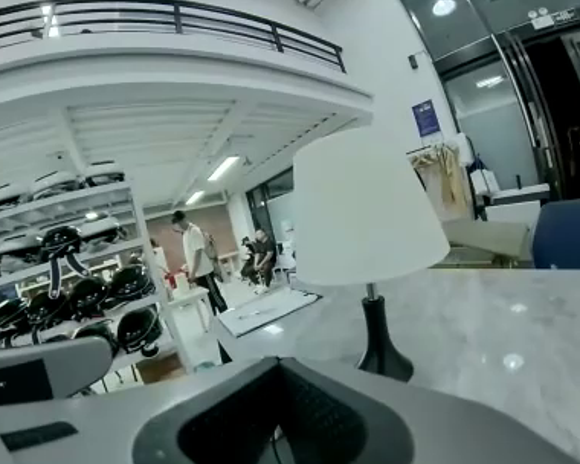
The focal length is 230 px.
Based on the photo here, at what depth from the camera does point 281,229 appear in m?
5.57

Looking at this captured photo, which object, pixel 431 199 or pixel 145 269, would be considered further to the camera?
pixel 431 199

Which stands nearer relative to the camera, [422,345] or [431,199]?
[422,345]

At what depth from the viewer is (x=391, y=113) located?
3.05 m

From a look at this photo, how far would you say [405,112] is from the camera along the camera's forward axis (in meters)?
2.90

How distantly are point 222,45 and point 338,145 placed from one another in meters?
2.31

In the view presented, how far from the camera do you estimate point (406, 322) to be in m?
0.46

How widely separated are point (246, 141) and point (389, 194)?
4.07 metres

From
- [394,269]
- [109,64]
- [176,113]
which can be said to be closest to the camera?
[394,269]

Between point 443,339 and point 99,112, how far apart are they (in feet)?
10.01

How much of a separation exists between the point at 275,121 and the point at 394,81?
1879mm

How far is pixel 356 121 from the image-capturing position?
11.517 feet

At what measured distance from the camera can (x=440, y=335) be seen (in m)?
0.38

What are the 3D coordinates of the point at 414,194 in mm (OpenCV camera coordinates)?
(141, -43, 245)

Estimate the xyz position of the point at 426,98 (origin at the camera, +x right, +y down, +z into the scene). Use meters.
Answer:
(1.822, -1.791, 2.624)

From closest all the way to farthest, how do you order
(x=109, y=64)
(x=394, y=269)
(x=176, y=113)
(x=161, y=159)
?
(x=394, y=269)
(x=109, y=64)
(x=176, y=113)
(x=161, y=159)

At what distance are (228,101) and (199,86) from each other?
2.931ft

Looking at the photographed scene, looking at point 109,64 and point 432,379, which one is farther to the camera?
point 109,64

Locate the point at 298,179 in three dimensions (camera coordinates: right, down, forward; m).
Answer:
(0.011, -0.068, 0.295)

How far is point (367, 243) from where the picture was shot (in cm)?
23.1

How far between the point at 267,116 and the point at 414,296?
3.36 meters

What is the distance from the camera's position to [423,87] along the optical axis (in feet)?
8.57

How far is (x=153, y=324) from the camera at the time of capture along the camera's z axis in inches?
62.12
